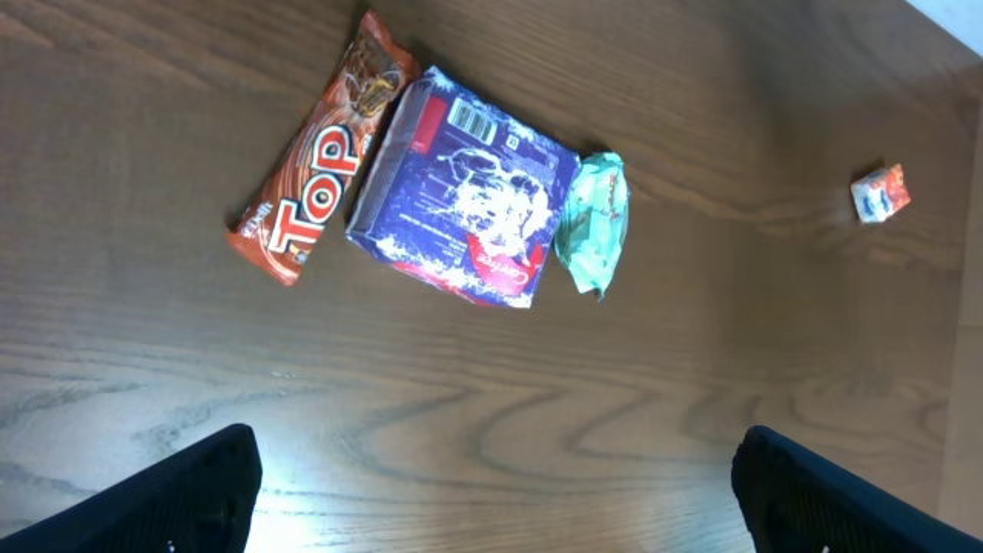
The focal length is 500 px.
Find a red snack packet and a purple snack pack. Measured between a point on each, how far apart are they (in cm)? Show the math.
Red snack packet: pixel (284, 217), depth ≈ 30.3 cm
Purple snack pack: pixel (463, 200), depth ≈ 31.7 cm
Gap across the image ≈ 10.8 cm
Depth gap = 31.7 − 30.3 = 1.4 cm
Distance = √(gap across the image² + depth gap²) = √(10.8² + 1.4²) = 10.9 cm
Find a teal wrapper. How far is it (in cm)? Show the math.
Location: (592, 231)
Edge pixels: (576, 284), (615, 153)
Size in the image = √((615 − 576)² + (284 − 153)²) = 137 px
Physical size ≈ 10.9 cm
Depth = focal length × physical size / size in the image = 500 × 10.9 / 137 = 39.8 cm
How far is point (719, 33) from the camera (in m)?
0.50
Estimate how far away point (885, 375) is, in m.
0.67
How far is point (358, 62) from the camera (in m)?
0.32
